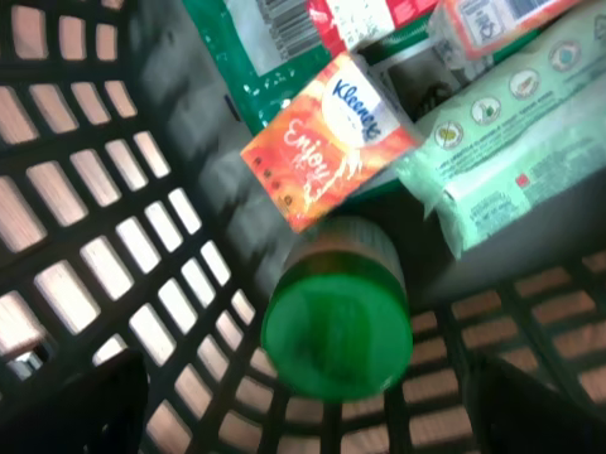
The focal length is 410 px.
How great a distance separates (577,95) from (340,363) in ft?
0.531

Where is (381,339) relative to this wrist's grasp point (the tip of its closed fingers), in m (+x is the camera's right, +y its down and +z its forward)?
(0.034, 0.014, 0.078)

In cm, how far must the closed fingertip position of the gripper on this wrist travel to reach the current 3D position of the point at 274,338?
8.8

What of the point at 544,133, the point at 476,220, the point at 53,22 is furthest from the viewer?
the point at 476,220

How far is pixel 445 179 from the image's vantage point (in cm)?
20.3

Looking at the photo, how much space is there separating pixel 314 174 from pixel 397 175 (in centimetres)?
5.2

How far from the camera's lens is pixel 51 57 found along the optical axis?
0.173 meters

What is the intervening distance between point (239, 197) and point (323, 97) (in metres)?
0.091

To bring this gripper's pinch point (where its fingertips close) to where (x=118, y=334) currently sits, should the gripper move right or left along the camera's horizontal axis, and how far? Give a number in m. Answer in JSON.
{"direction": "left", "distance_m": 0.072}

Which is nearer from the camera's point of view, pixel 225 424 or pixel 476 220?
pixel 225 424

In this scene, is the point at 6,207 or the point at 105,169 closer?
the point at 6,207

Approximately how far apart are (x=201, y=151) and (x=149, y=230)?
64 mm

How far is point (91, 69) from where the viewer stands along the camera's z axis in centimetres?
19.5

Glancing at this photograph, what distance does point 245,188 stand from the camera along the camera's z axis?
0.246 metres

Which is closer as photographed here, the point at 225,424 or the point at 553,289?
the point at 225,424

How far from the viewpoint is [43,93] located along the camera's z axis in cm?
16.8

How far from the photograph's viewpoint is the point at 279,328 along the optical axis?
0.179 metres

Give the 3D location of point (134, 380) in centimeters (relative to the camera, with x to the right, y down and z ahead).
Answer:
(-3.7, 3.4, 9.1)

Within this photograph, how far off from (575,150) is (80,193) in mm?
227

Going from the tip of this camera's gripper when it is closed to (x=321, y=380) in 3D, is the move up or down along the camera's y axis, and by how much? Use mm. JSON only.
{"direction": "down", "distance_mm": 35}

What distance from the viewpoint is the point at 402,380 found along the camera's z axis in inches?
8.16

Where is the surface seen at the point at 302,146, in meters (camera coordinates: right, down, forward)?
(0.000, -0.037, 0.192)

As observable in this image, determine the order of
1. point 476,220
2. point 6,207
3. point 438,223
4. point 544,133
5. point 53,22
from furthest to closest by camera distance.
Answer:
1. point 438,223
2. point 476,220
3. point 544,133
4. point 53,22
5. point 6,207

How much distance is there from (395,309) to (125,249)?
0.120 metres

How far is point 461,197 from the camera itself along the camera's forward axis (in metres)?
0.206

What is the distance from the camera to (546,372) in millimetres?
178

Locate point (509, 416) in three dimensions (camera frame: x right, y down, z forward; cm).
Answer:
(3.7, 3.5, 7.4)
